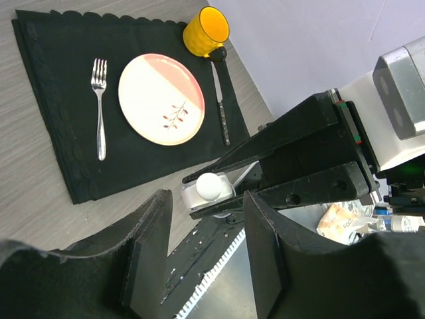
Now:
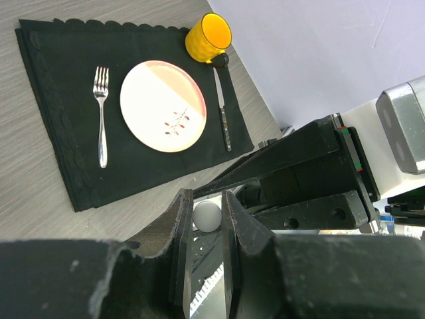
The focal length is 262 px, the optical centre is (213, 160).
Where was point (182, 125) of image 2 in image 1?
[180, 118]
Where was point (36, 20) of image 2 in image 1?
[33, 11]
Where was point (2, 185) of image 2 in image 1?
[0, 177]
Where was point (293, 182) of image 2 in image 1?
[296, 159]
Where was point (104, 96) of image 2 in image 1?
[102, 88]
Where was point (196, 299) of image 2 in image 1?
[195, 293]
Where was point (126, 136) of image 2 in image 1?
[124, 129]
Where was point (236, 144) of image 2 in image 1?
[234, 138]
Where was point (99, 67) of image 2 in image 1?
[97, 59]
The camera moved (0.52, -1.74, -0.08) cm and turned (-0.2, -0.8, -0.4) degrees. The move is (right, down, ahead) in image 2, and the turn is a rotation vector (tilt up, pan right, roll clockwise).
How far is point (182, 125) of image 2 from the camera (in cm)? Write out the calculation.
Match in image 1: (180, 118)
Lens distortion: small
Corrected for the turn = (180, 118) rotated by (0.2, 0.8, 0.4) degrees = (184, 117)
Disparity in y = 117 − 125 = -8 px, too small to triangulate
Depth ≈ 60.7 cm
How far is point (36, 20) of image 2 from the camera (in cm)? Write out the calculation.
Match in image 1: (33, 11)
Lens distortion: small
Corrected for the turn = (33, 11) rotated by (0.2, 0.8, 0.4) degrees = (39, 10)
Disparity in y = 10 − 20 = -10 px
Pixels from centre = 10 − 160 = -150 px
Depth = (focal length × move down − pixels from centre × move ahead) ÷ disparity = (262 × (-1.74) − (-150) × (-0.08)) ÷ (-10) = (-455.88 − 12) ÷ (-10) = -467.88 ÷ (-10) = 46.8 cm
